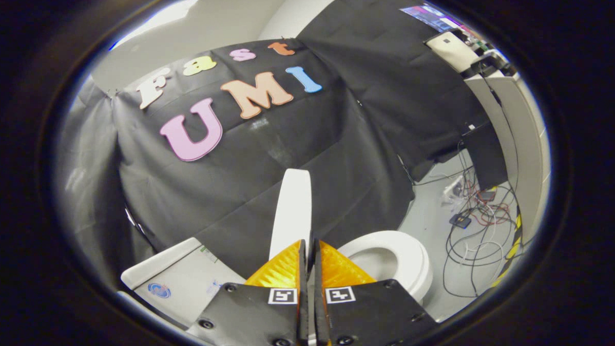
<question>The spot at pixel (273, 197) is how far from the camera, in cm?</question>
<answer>68.1 centimeters</answer>
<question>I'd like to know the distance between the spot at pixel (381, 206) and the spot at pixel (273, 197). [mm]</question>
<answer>577 millimeters</answer>
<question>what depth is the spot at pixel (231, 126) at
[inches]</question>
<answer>27.2 inches</answer>
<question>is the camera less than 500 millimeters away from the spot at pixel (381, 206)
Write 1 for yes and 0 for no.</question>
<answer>0</answer>
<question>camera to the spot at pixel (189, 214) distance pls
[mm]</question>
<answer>523 millimeters</answer>
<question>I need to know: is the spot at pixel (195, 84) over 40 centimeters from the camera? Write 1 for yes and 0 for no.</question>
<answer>1</answer>
